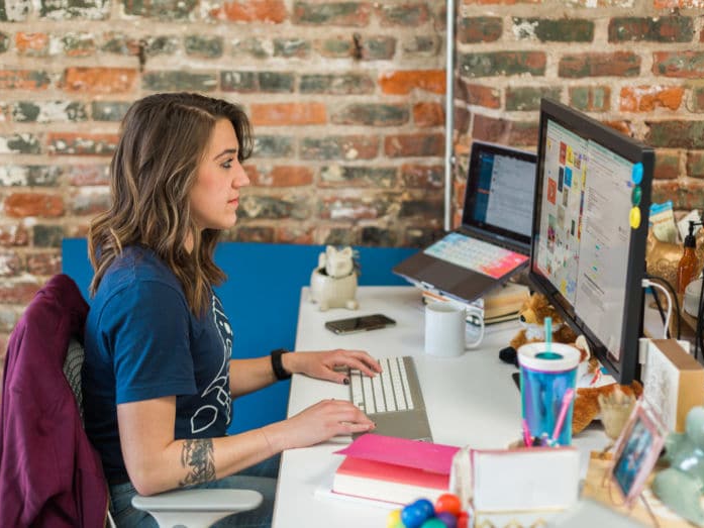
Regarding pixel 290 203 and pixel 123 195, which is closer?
pixel 123 195

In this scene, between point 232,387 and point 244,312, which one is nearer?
point 232,387

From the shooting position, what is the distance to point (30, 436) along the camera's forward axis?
1.40 m

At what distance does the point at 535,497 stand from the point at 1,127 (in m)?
1.97

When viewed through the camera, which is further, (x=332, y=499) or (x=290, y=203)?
(x=290, y=203)

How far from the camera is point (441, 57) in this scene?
253 cm

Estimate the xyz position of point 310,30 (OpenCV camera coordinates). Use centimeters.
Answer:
(-11, -62, 251)

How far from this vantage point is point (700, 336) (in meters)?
1.64

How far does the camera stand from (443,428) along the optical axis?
1550mm

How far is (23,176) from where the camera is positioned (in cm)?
258

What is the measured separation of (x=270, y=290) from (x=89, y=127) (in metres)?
0.65

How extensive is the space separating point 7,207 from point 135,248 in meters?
1.20

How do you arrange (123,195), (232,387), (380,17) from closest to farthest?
1. (123,195)
2. (232,387)
3. (380,17)

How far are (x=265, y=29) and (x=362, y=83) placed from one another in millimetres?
292

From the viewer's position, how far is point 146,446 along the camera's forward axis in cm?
144

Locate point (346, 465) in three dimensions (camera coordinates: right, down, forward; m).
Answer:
(-0.01, 0.29, 1.36)

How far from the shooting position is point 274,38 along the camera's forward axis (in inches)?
99.1

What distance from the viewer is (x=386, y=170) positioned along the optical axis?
8.52 feet

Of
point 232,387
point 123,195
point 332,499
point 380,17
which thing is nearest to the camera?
point 332,499

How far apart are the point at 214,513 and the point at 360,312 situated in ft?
2.73

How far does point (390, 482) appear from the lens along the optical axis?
51.7 inches

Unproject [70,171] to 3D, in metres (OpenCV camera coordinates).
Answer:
(-0.77, -0.25, 2.59)

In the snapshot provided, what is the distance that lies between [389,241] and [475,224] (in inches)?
17.6
